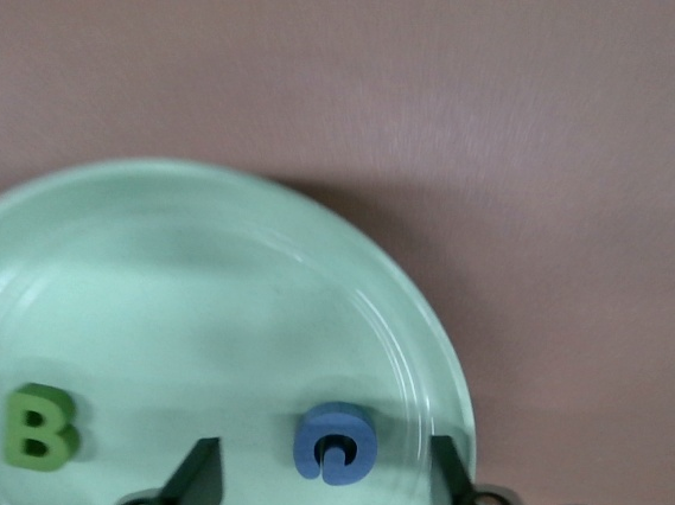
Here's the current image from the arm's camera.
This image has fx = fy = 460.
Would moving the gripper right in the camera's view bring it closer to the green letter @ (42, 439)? no
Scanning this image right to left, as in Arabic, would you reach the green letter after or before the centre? after
